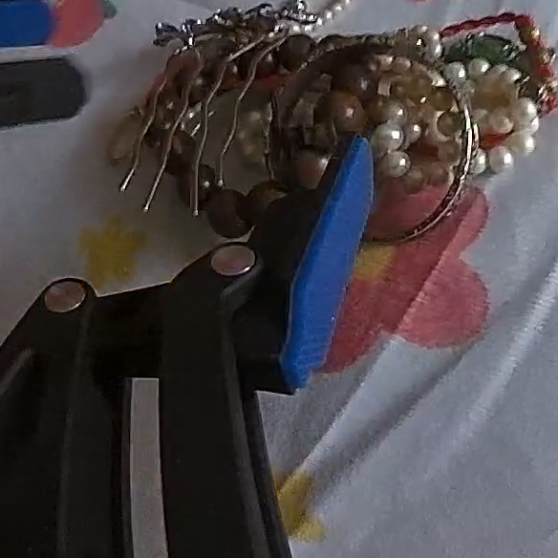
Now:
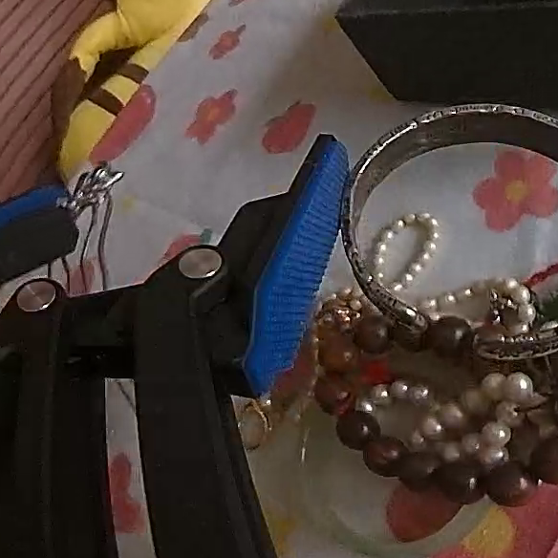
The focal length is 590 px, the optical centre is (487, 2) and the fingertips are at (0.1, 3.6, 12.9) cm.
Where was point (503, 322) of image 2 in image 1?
[408, 51]
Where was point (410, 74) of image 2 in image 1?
out of view
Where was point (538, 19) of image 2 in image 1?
out of view
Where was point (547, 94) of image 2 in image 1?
out of view
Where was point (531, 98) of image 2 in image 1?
out of view
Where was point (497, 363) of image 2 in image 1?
[397, 72]
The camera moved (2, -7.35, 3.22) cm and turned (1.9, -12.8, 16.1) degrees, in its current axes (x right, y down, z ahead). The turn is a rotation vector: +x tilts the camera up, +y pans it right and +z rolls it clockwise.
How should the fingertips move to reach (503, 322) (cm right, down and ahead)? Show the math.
In image 1: (408, 51)
Lens distortion: too large to triangulate
Depth: about 16.3 cm
Right of the camera: about 0.5 cm
Down from the camera: about 9.9 cm
Offset = (right, down, depth) - fingertips = (0.5, 9.9, 16.3) - (0.1, 3.6, 12.9) = (0.4, 6.3, 3.4) cm
Between the fingers? no
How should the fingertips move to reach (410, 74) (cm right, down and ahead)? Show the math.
In image 1: out of view, so can't triangulate
Depth: about 24.8 cm
Right of the camera = (x - centre x) * depth / focal length = (410 - 487) * 24.8 / 590 = -3.2 cm
Down from the camera = (y - centre y) * depth / focal length = (74 - 2) * 24.8 / 590 = 3.0 cm
Offset = (right, down, depth) - fingertips = (-3.2, 3.0, 24.8) - (0.1, 3.6, 12.9) = (-3.3, -0.6, 11.9) cm
Between the fingers? no
